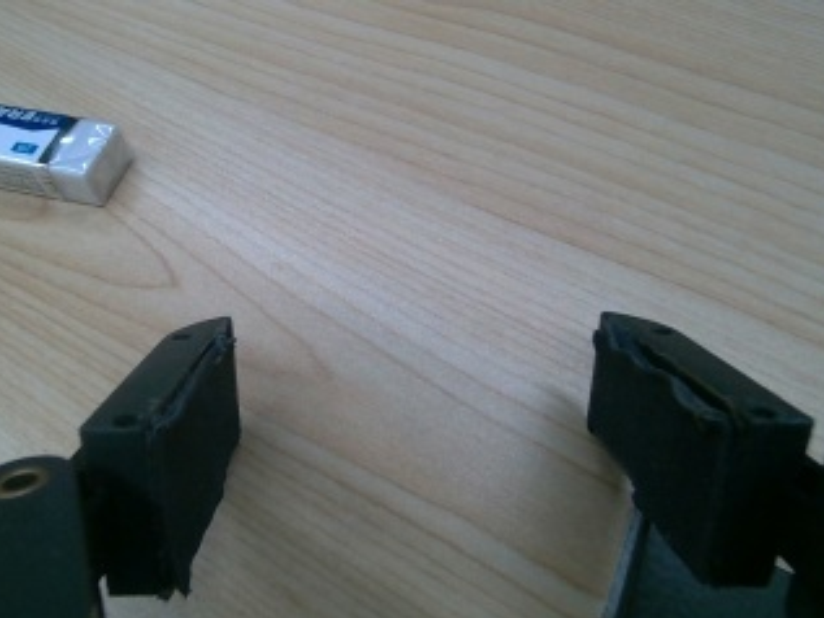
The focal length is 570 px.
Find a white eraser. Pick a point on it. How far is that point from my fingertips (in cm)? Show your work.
Where the fingertips would meet: at (412, 344), depth ≈ 11.2 cm
White eraser: at (11, 149), depth ≈ 12.7 cm
Forward = object depth - fingertip depth = 12.7 - 11.2 = 1.5 cm
Right of the fingertips ≈ -9.0 cm
Down from the fingertips ≈ -4.3 cm
Straight-line distance = sqrt(forward^2 + right^2 + down^2) = sqrt(1.5^2 + (-9.0)^2 + (-4.3)^2) = 10.1 cm
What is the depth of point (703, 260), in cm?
12.7
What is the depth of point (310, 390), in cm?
11.1
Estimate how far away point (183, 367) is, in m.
0.074
